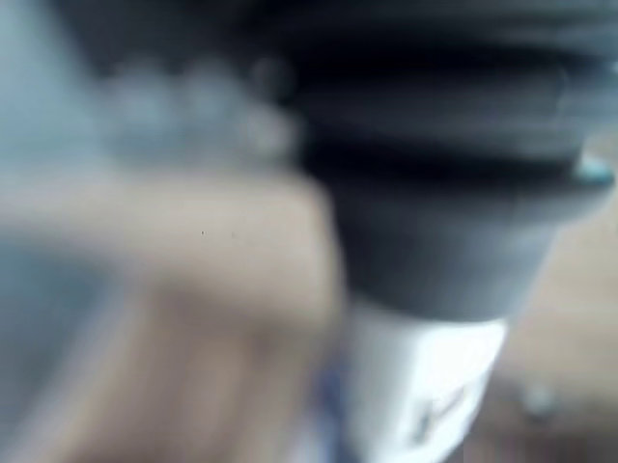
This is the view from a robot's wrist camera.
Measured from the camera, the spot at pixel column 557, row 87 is 7 cm away.
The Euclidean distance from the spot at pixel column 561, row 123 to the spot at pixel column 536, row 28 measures 2 cm.
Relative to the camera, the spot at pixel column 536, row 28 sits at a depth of 6 cm.
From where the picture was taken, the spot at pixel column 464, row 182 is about 7 cm away.
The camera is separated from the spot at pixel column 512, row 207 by 8 cm.
